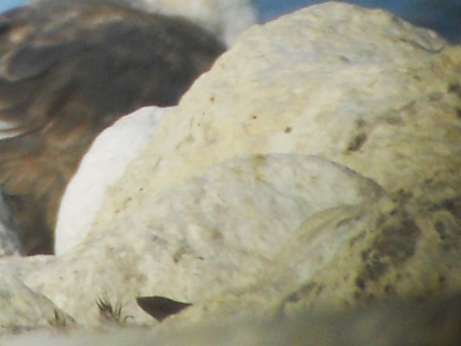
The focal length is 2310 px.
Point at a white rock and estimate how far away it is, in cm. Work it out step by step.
Pixel: (102, 173)
Opposite edges: (55, 252), (147, 106)
Apparent size = √((147 − 55)² + (252 − 106)²) = 173 px
True size ≈ 9.5 cm
Depth = focal length × true size / apparent size = 2310 × 9.5 / 173 = 126.8 cm
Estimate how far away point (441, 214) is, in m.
1.017
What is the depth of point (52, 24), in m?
1.648
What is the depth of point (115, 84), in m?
1.565
